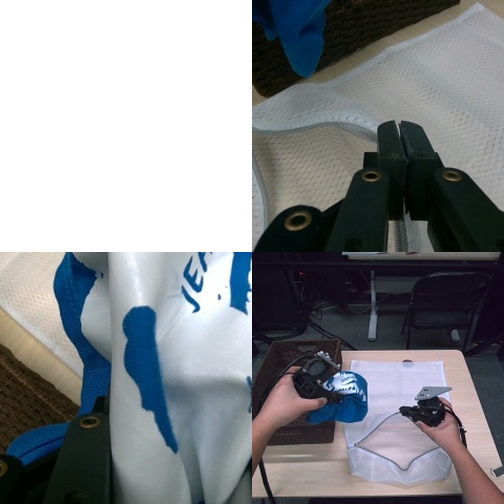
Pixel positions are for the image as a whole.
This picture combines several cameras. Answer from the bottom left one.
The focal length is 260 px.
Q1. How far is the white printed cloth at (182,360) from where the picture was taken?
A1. 71 millimeters

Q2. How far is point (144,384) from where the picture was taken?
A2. 65 millimeters

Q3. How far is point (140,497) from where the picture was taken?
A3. 64 millimeters

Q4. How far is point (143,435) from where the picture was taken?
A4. 65 millimeters

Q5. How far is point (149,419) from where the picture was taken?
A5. 65 millimeters

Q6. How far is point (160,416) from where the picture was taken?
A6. 65 millimeters

